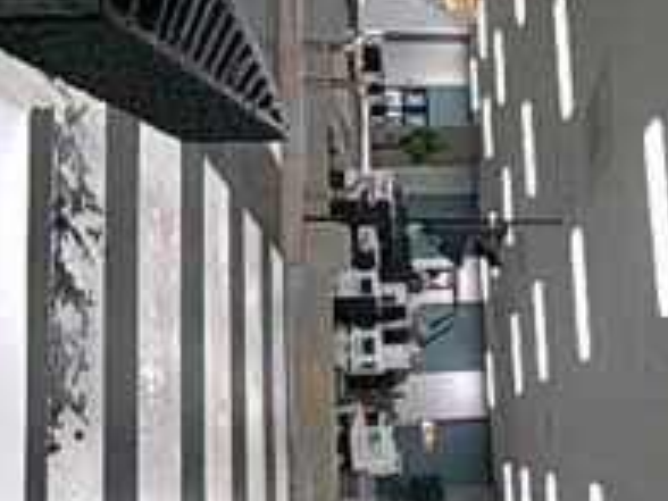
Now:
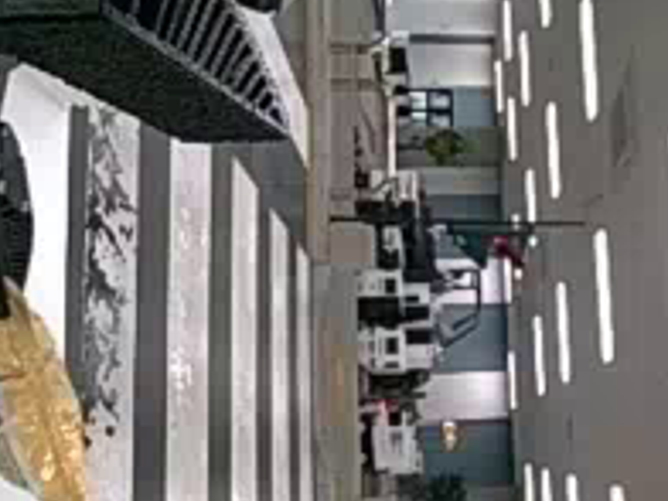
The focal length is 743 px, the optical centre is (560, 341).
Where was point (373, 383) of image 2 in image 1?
[350, 384]
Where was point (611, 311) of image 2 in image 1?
[588, 310]
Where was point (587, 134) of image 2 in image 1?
[563, 133]
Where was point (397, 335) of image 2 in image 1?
[373, 335]
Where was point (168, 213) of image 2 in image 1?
[137, 213]
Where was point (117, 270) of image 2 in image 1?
[85, 272]
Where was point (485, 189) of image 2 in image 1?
[461, 187]
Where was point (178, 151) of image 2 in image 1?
[147, 151]
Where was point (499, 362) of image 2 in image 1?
[476, 362]
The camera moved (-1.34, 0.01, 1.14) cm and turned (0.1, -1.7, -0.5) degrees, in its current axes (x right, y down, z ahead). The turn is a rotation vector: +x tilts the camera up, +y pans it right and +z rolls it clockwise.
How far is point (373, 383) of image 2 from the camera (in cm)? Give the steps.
In image 1: (350, 384)
Lens distortion: small
Corrected for the turn = (350, 384) rotated by (-0.1, 1.7, 0.5) degrees = (373, 383)
Disparity in x = 373 − 373 = 0 px, too small to triangulate
Depth ≈ 1028.6 cm
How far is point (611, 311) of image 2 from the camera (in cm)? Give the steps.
In image 1: (588, 310)
Lens distortion: small
Corrected for the turn = (588, 310) rotated by (-0.1, 1.7, 0.5) degrees = (610, 312)
Disparity in x = 610 − 611 = -1 px, too small to triangulate
Depth ≈ 682.1 cm
